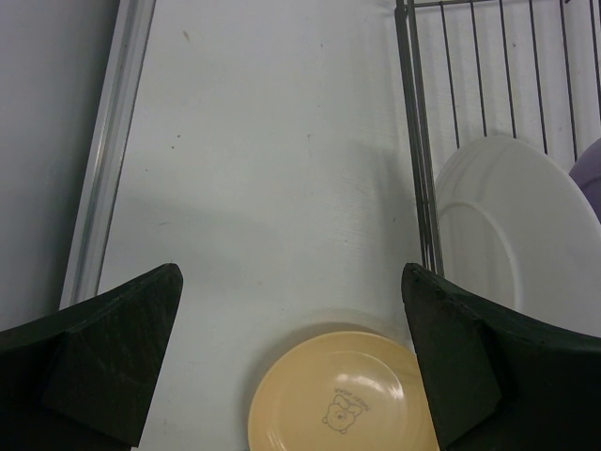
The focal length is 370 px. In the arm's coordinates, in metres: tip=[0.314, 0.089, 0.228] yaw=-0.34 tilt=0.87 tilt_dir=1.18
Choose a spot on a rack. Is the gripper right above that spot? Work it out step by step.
Rack: pixel (529, 93)
Where the gripper would land: (285, 244)
Gap right in the image ≈ 0.258 m
Gap up in the image ≈ 0.156 m
Image right, in the arm's axes = (cos(yaw), sin(yaw)) = (cos(-0.34), sin(-0.34)) = (0.943, -0.333)
Image up, in the arm's axes = (-sin(yaw), cos(yaw)) = (0.333, 0.943)
Move = gap right × image right + gap up × image up = 0.258 × (0.943, -0.333) + 0.156 × (0.333, 0.943) = (0.295, 0.061) m
Goal = tip + move = (0.314, 0.089) + (0.295, 0.061) = (0.609, 0.150) m
Distance to move = √(0.295² + 0.061²) = 0.301 m
Lined up (within 0.02 m)? 0.301 ≥ 0.02, so no
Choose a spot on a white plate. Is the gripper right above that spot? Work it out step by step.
White plate: pixel (520, 229)
Where the gripper would land: (285, 244)
Gap right in the image ≈ 0.151 m
Gap up in the image ≈ 0.015 m
Image right, in the arm's axes = (cos(yaw), sin(yaw)) = (cos(-0.34), sin(-0.34)) = (0.943, -0.333)
Image up, in the arm's axes = (-sin(yaw), cos(yaw)) = (0.333, 0.943)
Move = gap right × image right + gap up × image up = 0.151 × (0.943, -0.333) + 0.015 × (0.333, 0.943) = (0.147, -0.036) m
Goal = tip + move = (0.314, 0.089) + (0.147, -0.036) = (0.461, 0.053) m
Distance to move = √(0.147² + (-0.036)²) = 0.151 m
Lined up (within 0.02 m)? 0.151 ≥ 0.02, so no
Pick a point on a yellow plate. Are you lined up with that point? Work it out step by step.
Yellow plate: pixel (345, 392)
Where the gripper would land: (285, 244)
Gap right in the image ≈ 0.060 m
Gap up in the image ≈ -0.156 m
Image right, in the arm's axes = (cos(yaw), sin(yaw)) = (cos(-0.34), sin(-0.34)) = (0.943, -0.333)
Image up, in the arm's axes = (-sin(yaw), cos(yaw)) = (0.333, 0.943)
Move = gap right × image right + gap up × image up = 0.060 × (0.943, -0.333) + (-0.156) × (0.333, 0.943) = (0.005, -0.167) m
Goal = tip + move = (0.314, 0.089) + (0.005, -0.167) = (0.319, -0.078) m
Distance to move = √(0.005² + (-0.167)²) = 0.167 m
Lined up (within 0.02 m)? 0.167 ≥ 0.02, so no
